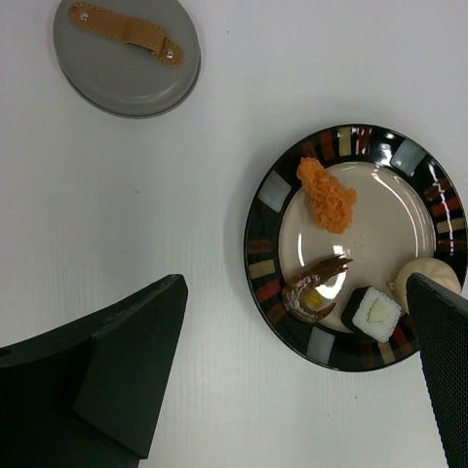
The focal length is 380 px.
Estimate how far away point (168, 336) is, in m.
0.130
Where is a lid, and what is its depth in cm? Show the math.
Pixel: (120, 78)
Endpoints: (58, 58), (200, 58)
Apparent size = 200 - 58 = 142 px
Actual size ~ 10.5 cm
Distance from the camera = focal length * actual size / apparent size = 380 * 10.5 / 142 = 28.1 cm
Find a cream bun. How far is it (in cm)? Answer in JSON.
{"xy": [433, 269], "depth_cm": 34.4}
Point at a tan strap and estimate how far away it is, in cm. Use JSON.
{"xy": [125, 29], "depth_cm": 28.4}
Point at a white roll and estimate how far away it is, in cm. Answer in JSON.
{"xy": [376, 312], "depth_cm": 33.5}
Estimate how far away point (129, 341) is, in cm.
10.1
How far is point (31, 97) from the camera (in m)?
0.292
